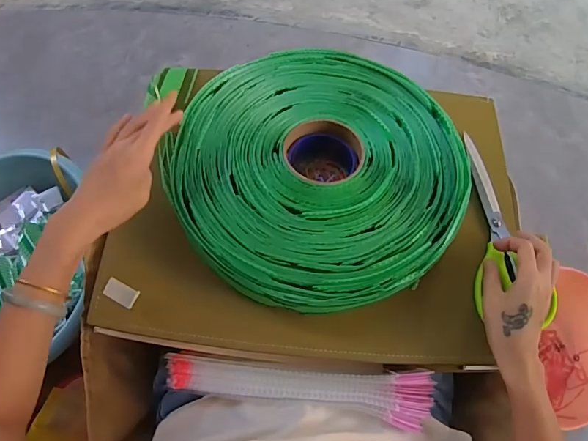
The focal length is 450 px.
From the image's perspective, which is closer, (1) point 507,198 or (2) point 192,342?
(2) point 192,342

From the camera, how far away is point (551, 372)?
618 mm

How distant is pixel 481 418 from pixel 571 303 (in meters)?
0.332

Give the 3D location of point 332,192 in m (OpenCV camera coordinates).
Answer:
(0.037, -0.026, 0.427)

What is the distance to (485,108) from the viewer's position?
0.548m

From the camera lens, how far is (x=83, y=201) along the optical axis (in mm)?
355

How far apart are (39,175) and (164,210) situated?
381 mm

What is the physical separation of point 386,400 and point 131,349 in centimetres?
31.5

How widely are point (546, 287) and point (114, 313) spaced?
0.419 meters

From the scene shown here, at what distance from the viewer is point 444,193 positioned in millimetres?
428

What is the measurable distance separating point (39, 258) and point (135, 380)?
8.02 inches

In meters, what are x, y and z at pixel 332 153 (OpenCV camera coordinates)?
(0.044, -0.077, 0.512)

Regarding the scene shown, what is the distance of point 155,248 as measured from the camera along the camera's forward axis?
435 mm

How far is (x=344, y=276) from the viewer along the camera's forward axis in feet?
1.277

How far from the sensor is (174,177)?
16.85 inches

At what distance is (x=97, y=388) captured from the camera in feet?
1.332

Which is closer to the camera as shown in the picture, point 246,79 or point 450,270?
point 450,270

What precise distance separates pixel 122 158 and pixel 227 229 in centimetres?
11.4

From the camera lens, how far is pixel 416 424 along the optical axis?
375mm

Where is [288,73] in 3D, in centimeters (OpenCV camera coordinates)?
(-0.6, -16.8, 49.4)
